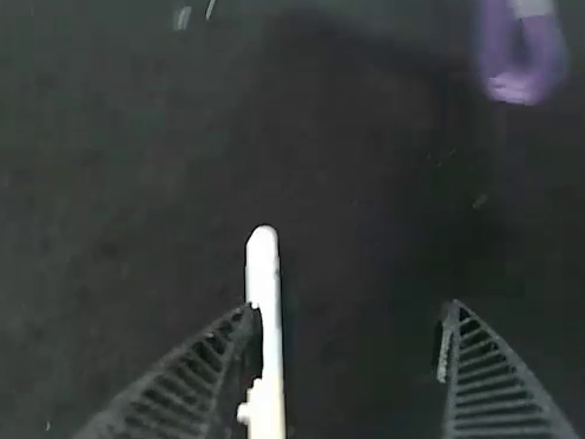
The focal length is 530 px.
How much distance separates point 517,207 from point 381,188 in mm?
63

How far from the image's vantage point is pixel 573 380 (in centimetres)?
20.7

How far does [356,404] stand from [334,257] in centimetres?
6.2

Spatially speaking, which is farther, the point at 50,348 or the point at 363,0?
the point at 363,0

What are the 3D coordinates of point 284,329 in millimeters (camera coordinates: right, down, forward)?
(-3, 45, 218)

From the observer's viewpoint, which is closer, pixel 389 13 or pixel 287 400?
pixel 287 400

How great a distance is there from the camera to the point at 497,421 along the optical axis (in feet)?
0.290

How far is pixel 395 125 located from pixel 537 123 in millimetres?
72

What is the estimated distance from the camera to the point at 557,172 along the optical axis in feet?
0.838

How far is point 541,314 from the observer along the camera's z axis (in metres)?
0.221

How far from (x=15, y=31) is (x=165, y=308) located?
190mm

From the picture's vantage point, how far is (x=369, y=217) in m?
0.244

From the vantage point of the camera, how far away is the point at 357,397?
204mm

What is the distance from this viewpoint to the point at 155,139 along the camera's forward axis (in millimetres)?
266

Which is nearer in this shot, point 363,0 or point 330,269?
point 330,269

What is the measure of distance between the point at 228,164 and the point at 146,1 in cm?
12.6

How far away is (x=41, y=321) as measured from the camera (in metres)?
0.220

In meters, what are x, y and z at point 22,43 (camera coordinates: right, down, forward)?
(-0.146, -0.095, 0.299)

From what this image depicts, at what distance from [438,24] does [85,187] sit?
8.30 inches

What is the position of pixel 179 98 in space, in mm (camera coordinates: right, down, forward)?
(-58, -62, 280)

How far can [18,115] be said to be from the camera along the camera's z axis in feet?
0.896
